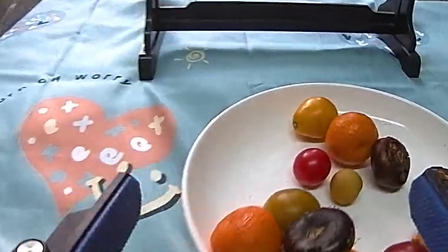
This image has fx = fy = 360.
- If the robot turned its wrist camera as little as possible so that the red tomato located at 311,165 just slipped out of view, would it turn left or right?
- left
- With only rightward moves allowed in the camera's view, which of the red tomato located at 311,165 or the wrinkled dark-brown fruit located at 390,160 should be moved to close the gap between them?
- the red tomato
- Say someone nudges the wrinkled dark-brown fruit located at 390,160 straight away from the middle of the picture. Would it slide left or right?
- right
